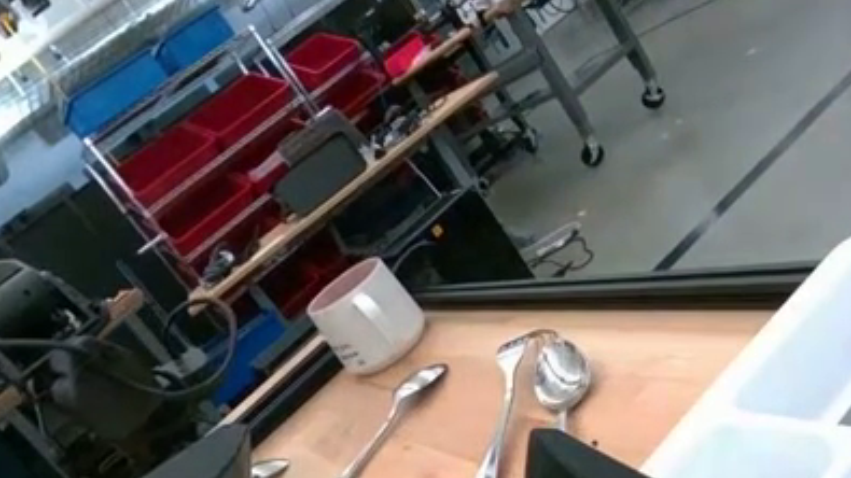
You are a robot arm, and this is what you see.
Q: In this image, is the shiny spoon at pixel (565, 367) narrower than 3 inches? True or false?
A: true
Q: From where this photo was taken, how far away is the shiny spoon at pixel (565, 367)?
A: 17.8 inches
